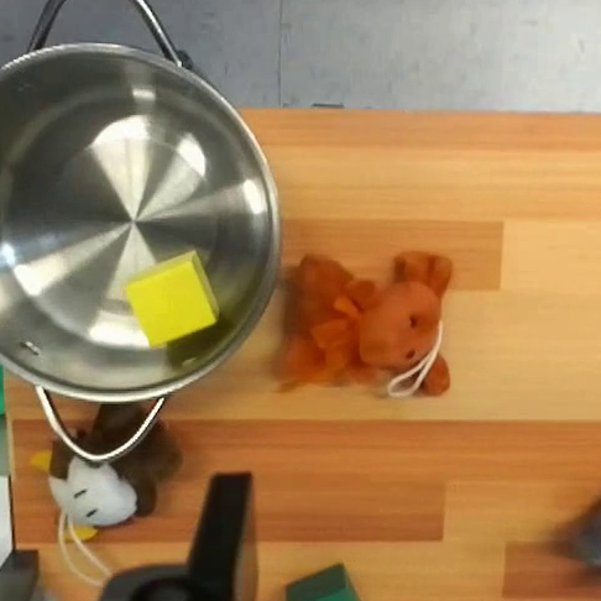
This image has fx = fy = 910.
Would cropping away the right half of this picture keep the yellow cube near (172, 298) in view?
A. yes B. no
A
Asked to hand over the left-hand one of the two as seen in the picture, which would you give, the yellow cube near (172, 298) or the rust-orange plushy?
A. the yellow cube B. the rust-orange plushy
A
